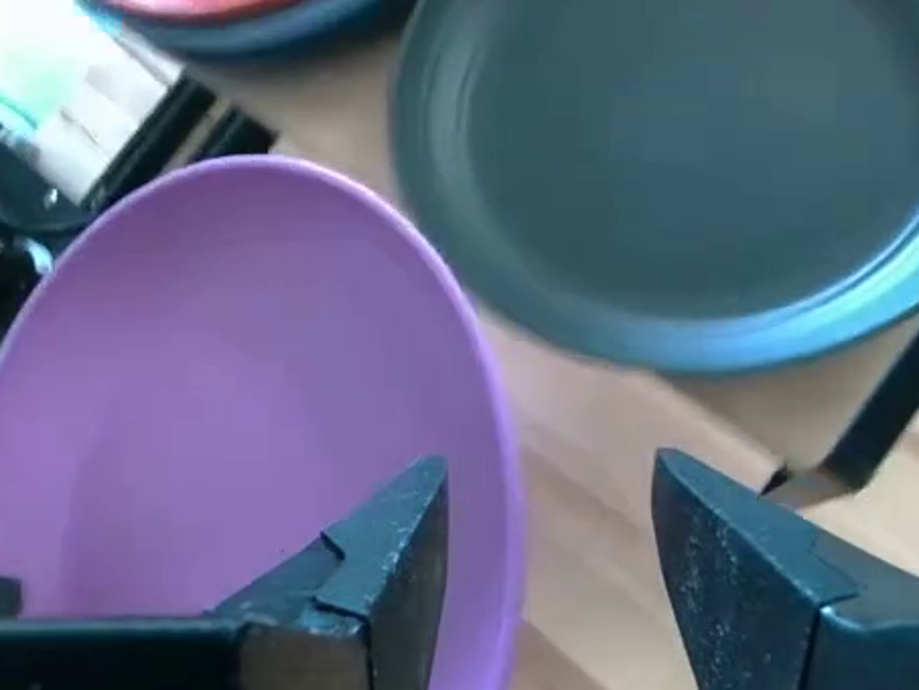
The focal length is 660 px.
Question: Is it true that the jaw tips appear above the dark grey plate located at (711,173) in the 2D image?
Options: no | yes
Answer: no

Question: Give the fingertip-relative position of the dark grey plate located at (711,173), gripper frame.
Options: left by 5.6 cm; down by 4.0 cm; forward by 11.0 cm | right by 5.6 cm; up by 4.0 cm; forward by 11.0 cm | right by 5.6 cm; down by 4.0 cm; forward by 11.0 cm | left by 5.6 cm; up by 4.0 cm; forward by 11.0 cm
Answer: right by 5.6 cm; up by 4.0 cm; forward by 11.0 cm

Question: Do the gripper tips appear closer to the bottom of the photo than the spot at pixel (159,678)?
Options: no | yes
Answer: no

